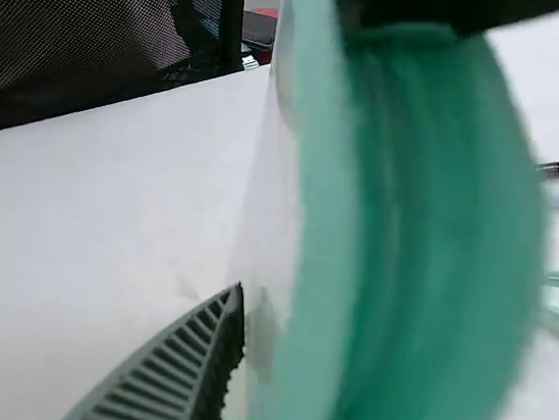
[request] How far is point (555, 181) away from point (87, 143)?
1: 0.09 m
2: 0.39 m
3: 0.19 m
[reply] 2: 0.39 m
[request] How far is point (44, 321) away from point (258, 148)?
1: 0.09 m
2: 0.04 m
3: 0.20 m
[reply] 3: 0.20 m
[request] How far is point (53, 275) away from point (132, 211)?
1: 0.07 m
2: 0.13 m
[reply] 1: 0.07 m
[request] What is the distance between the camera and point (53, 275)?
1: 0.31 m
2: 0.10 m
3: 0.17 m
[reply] 1: 0.31 m
